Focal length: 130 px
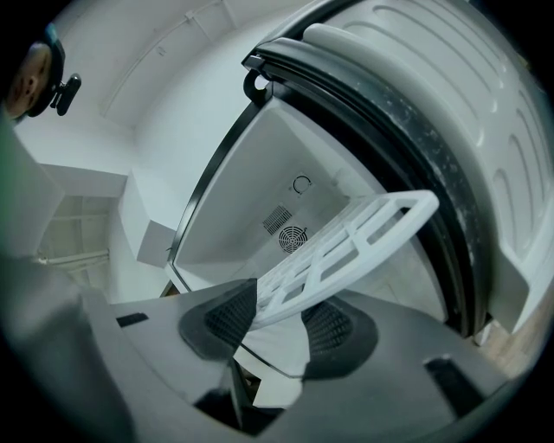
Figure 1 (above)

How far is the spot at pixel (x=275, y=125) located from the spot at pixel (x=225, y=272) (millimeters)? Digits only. 358
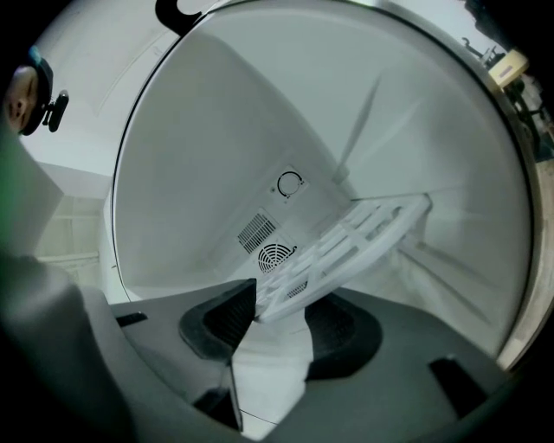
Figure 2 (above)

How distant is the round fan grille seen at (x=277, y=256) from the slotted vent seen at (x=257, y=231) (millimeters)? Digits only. 64
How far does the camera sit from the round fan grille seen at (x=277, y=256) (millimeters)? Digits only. 248
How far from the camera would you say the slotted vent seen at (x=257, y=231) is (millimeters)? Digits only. 259
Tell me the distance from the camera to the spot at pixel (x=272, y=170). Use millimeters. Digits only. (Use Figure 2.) 222
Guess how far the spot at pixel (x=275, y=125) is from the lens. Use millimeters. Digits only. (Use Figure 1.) 138
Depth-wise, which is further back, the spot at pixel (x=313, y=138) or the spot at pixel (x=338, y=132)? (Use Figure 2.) spot at pixel (x=313, y=138)
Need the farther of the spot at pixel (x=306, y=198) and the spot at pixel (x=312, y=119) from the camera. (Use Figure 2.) spot at pixel (x=306, y=198)
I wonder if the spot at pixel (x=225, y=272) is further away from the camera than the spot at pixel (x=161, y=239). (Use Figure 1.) Nope.
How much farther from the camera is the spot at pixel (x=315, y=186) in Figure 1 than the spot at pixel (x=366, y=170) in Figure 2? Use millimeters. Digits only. 237
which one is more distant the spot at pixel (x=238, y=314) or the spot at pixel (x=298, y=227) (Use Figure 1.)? spot at pixel (x=298, y=227)
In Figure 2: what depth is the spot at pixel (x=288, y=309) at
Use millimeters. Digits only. 72
